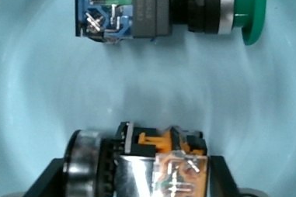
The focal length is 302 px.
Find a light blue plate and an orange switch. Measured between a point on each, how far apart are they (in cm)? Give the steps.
Light blue plate: pixel (25, 97), depth ≈ 16.3 cm
Orange switch: pixel (154, 140), depth ≈ 14.6 cm
Offset across the image ≈ 7.3 cm
Depth offset = 16.3 - 14.6 = 1.7 cm
Distance = sqrt(offset across the image^2 + depth offset^2) = sqrt(7.3^2 + 1.7^2) = 7.5 cm
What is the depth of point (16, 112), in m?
0.164
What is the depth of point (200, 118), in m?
0.160
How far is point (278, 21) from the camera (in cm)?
14.5
